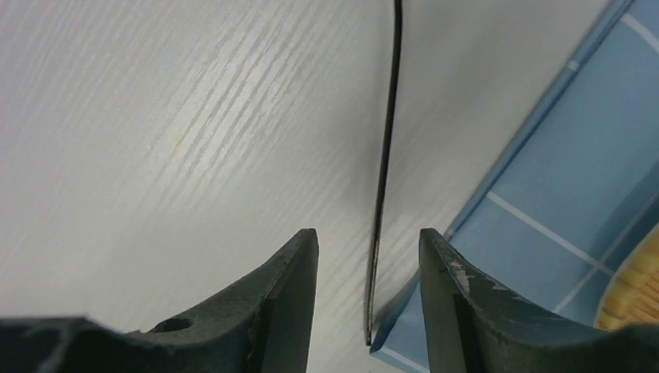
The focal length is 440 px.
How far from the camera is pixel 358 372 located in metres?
0.209

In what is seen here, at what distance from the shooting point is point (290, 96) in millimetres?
173

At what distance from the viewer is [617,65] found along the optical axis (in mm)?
158

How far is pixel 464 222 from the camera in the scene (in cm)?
18.1

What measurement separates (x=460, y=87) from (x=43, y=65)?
16.0cm

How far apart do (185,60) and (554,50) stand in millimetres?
141

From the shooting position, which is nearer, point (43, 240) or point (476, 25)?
point (476, 25)

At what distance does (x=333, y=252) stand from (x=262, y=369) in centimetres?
11.8

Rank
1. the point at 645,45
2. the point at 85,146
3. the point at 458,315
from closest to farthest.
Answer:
the point at 458,315 → the point at 645,45 → the point at 85,146

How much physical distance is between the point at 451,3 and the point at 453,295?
0.116 m

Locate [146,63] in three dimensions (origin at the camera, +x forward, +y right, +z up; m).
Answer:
(0.173, -0.069, 0.047)

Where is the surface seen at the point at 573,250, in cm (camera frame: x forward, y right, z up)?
(18.1, 10.6, -2.8)

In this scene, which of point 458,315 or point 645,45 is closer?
point 458,315

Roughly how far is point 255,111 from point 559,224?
0.134m

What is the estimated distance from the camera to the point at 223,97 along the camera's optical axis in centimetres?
17.5

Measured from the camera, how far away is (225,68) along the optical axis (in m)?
0.172

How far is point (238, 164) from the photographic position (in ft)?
0.599

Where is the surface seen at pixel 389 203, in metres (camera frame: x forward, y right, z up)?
(0.183, 0.025, -0.007)

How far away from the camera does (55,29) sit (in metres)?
0.172

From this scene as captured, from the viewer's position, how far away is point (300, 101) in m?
0.173

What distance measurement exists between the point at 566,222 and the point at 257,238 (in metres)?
0.132

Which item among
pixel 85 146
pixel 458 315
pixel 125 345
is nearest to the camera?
pixel 125 345

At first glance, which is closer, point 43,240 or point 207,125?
point 207,125
